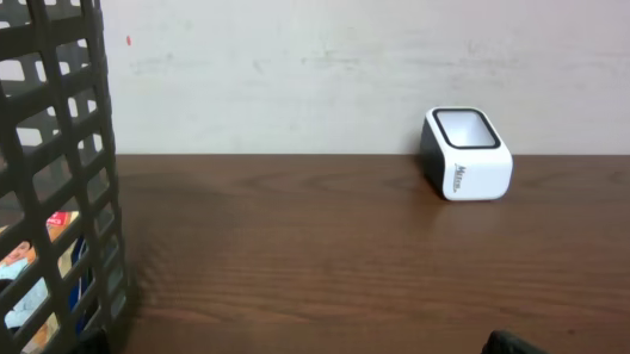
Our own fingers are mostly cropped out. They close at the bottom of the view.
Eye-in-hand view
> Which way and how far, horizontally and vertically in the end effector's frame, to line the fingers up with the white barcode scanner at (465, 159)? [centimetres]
20.9 cm to the right; 7.2 cm down
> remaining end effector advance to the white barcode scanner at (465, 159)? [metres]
0.379 m
